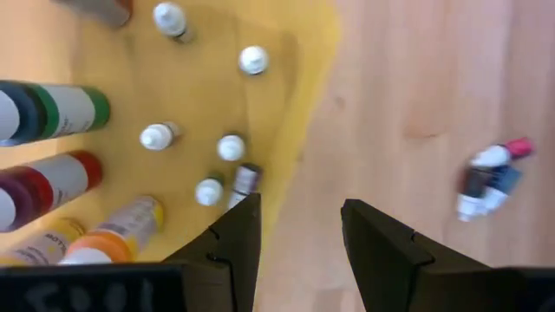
### What 3D move, in the hand's own frame, puts the fingertips on the white cap seen at (253, 57)?
left by 2.8 cm / up by 5.5 cm / forward by 9.7 cm

### how much do i slide the jaws over and up or down so they're lined up on the small vial seen at (159, 135)
left by 9.1 cm / up by 0.6 cm

### Quick one: depth of the small vial seen at (159, 135)?
18.6 cm

